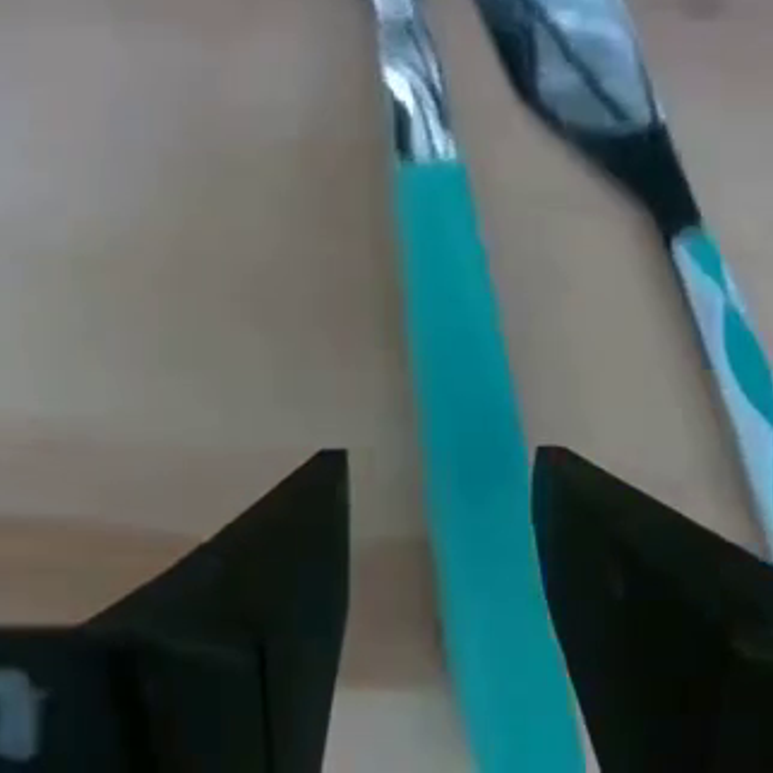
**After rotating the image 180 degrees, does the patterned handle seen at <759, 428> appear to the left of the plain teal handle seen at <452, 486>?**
Yes.

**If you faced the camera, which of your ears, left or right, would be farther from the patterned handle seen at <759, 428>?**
Right.

